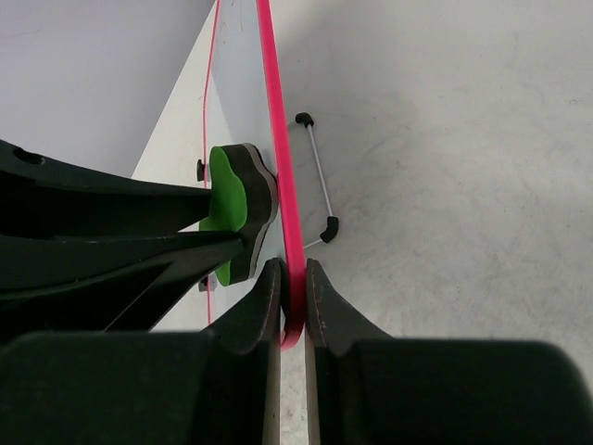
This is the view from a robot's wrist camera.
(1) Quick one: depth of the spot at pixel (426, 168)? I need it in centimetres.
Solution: Approximately 30.3 cm.
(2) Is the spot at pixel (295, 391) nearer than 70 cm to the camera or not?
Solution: yes
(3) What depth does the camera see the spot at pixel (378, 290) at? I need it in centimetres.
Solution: Roughly 30.1 cm from the viewpoint.
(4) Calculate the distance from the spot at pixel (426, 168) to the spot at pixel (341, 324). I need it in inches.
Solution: Just about 9.9 in.
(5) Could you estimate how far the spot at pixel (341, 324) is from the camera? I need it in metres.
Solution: Depth: 0.083 m.
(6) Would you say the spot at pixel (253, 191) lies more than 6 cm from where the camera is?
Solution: yes
